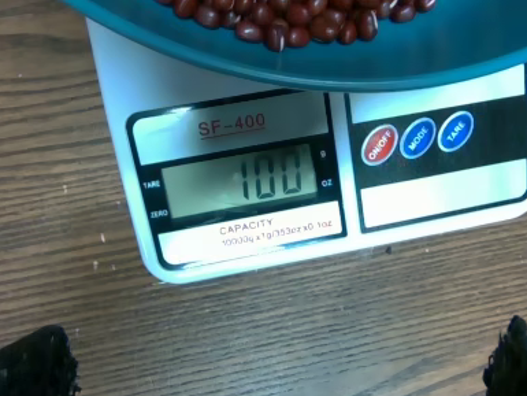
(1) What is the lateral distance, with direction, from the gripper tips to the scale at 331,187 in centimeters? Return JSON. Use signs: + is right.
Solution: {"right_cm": 1.5}
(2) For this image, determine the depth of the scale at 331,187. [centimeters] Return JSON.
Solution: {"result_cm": 16.0}
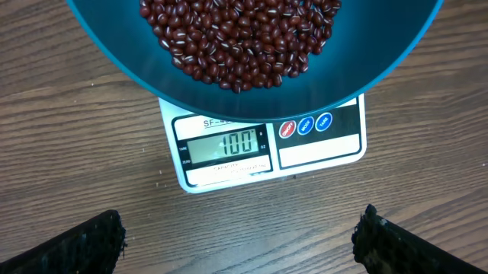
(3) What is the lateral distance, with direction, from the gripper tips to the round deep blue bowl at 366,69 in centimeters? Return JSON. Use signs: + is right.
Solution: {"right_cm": 5.8}
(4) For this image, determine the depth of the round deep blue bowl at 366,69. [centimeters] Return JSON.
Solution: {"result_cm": 11.6}
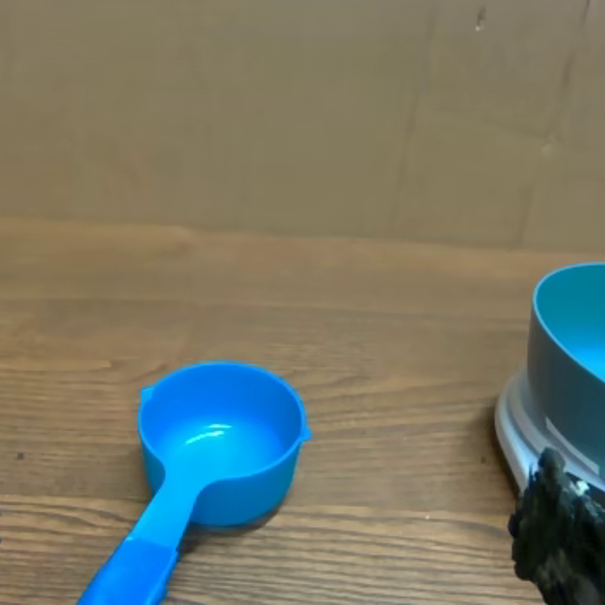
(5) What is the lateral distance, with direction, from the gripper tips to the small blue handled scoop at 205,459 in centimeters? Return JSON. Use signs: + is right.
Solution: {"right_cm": -3.4}
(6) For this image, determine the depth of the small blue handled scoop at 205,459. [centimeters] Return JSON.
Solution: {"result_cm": 32.0}
